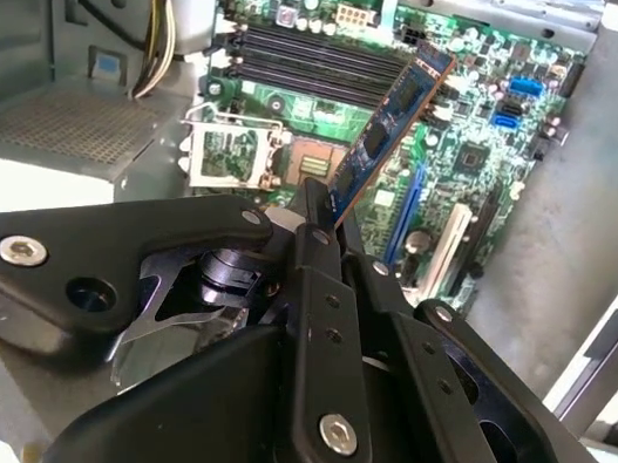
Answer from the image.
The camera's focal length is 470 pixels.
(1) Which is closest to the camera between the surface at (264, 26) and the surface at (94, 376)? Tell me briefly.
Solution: The surface at (94, 376) is nearer.
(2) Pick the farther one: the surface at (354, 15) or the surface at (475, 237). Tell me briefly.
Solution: Probably the surface at (475, 237).
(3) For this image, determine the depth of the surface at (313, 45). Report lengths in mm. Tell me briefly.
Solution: It's roughly 297 millimetres from the lens.
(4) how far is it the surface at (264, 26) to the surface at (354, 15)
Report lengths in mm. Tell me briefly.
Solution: roughly 57 millimetres
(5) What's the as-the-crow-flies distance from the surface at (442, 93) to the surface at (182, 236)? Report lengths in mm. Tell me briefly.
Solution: About 256 millimetres.
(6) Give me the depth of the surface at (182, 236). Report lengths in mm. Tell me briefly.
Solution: The depth is 92 millimetres.
